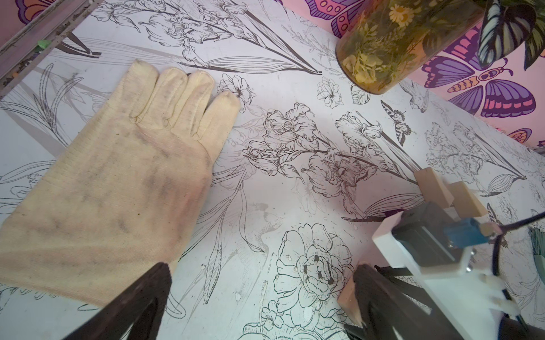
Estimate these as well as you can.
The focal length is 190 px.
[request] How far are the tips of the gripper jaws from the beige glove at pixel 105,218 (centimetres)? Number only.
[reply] 16.2
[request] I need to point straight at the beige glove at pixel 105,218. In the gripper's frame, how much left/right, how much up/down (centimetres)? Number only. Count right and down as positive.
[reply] (-14.3, 2.9)
